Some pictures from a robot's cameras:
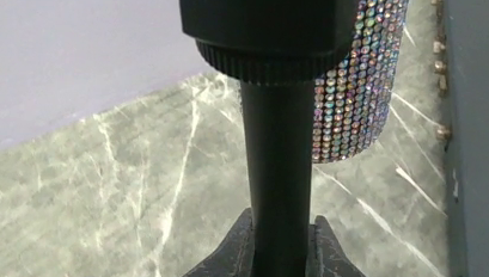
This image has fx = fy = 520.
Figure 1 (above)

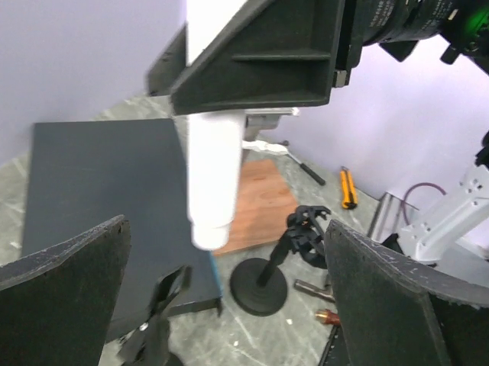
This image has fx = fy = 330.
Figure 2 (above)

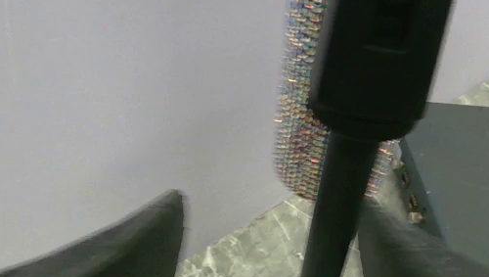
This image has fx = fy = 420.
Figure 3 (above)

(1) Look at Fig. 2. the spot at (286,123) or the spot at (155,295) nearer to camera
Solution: spot at (155,295)
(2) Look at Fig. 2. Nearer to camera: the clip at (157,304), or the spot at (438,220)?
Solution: clip at (157,304)
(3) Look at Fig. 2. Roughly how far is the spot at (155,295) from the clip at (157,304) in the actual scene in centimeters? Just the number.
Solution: 0.7
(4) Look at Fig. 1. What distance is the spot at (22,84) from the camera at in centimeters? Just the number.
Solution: 36.4
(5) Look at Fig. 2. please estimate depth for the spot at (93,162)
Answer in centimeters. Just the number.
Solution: 63.9
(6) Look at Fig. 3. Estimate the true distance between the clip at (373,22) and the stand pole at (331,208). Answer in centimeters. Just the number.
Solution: 3.9
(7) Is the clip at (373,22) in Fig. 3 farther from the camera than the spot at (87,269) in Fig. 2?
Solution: No.
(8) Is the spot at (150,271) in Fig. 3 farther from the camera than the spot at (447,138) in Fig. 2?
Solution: No.
